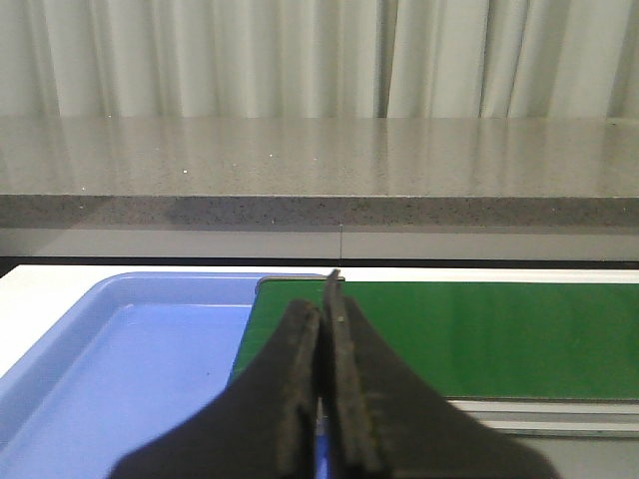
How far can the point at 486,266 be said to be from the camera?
62.9cm

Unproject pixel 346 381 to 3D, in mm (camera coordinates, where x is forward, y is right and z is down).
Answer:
(82, 4, 27)

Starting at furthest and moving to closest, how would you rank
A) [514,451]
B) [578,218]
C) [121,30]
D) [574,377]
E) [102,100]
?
[102,100], [121,30], [578,218], [574,377], [514,451]

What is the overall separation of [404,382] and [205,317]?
1.503 ft

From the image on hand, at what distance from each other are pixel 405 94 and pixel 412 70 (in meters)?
0.06

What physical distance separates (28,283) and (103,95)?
2.570 ft

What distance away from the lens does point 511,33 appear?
1.10 meters

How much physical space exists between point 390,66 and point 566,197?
67.6cm

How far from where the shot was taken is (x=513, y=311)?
39.2 centimetres

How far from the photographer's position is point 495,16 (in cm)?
110.8

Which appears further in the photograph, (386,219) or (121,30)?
(121,30)

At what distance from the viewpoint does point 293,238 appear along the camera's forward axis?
622 millimetres

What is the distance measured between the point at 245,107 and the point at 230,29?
17.9 cm

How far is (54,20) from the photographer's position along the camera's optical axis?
1133 millimetres

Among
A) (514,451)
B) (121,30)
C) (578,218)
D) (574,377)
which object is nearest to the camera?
(514,451)

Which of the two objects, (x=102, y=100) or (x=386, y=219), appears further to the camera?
(x=102, y=100)

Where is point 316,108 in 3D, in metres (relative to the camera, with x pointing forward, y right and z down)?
(1.185, -0.010, -0.264)

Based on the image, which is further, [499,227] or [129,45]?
[129,45]

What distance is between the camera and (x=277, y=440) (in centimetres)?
6.5

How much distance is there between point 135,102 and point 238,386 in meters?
1.25

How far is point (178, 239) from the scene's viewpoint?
628 mm

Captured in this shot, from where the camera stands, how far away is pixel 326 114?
3.959 ft

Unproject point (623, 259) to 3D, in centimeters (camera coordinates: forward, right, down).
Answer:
(62.0, 38.0, 5.4)
